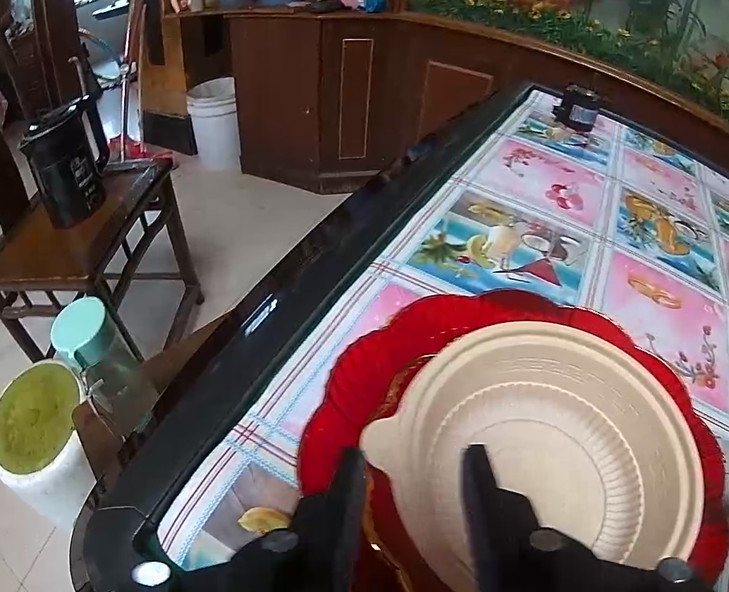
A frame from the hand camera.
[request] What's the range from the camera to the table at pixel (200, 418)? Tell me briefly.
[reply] Estimated at 21.2 centimetres.
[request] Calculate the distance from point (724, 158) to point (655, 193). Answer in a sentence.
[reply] That's roughly 94.8 centimetres.
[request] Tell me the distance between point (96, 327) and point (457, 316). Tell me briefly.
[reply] About 31.1 centimetres, straight-line.
